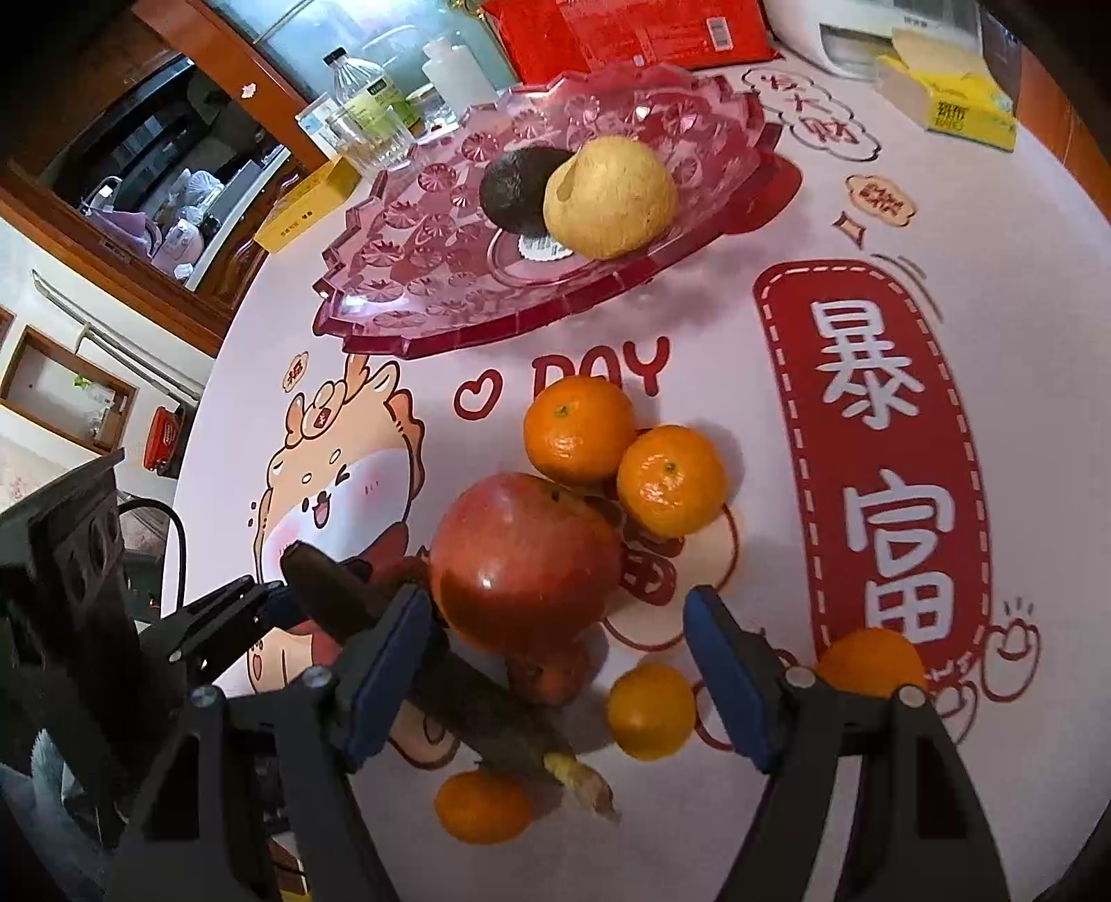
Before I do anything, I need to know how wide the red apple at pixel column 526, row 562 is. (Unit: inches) roughly 2.4 in
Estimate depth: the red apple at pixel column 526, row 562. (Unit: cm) roughly 12.1 cm
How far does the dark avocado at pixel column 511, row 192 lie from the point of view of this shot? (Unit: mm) roughly 205 mm
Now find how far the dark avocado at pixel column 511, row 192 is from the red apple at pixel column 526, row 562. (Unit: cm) roughly 20.9 cm
